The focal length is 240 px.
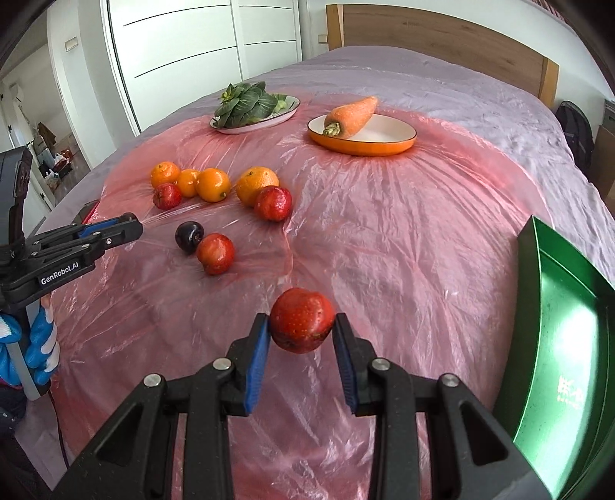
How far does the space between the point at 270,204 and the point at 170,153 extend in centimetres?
26.2

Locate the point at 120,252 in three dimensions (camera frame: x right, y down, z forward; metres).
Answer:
(-0.200, -0.007, 0.209)

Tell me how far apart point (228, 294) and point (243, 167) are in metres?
0.184

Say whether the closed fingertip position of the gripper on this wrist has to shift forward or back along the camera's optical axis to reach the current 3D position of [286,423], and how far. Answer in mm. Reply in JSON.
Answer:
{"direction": "back", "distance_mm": 22}

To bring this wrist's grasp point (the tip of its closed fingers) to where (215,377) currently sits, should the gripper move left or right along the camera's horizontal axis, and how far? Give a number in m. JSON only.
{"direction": "left", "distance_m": 0.030}

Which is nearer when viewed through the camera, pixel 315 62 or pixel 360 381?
pixel 360 381

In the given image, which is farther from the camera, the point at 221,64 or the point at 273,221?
the point at 221,64

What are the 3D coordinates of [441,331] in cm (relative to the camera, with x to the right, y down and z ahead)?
(9.2, 4.7, 12.9)

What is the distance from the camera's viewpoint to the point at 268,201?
20.3cm

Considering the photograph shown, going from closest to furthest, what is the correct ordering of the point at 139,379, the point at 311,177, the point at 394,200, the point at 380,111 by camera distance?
1. the point at 139,379
2. the point at 394,200
3. the point at 311,177
4. the point at 380,111

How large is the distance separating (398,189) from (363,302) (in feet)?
0.442

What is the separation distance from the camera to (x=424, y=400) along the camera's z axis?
6.1 centimetres

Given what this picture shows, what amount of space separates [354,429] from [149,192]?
357mm

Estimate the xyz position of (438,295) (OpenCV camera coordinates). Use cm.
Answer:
(9.6, 2.6, 14.4)

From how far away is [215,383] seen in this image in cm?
6.7

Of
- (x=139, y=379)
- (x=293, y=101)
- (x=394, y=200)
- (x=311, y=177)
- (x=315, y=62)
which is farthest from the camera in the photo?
(x=315, y=62)

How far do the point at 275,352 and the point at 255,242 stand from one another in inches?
3.80

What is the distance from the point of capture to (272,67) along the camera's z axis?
120.7 centimetres

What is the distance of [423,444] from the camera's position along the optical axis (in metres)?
0.083

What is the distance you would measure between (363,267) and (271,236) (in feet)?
0.260

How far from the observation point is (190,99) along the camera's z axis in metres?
0.905

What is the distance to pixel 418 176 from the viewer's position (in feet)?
0.775

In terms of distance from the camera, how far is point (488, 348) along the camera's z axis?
11.8 centimetres

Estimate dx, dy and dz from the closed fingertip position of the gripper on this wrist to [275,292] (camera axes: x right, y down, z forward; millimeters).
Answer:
(-18, -14, 30)

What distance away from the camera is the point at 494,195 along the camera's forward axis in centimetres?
20.9

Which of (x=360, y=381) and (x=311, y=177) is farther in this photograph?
(x=311, y=177)

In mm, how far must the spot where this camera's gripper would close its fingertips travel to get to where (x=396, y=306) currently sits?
63
